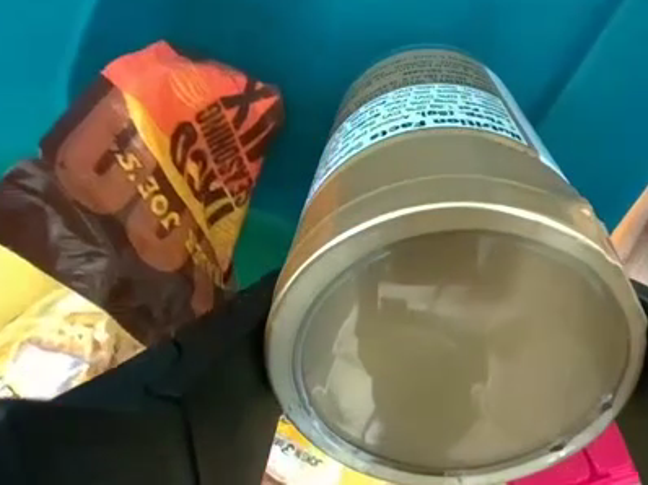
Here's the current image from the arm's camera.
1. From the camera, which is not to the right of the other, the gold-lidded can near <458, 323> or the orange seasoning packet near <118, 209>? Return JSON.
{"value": "the orange seasoning packet"}
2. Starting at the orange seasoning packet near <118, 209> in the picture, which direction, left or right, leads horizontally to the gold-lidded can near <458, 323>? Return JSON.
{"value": "right"}
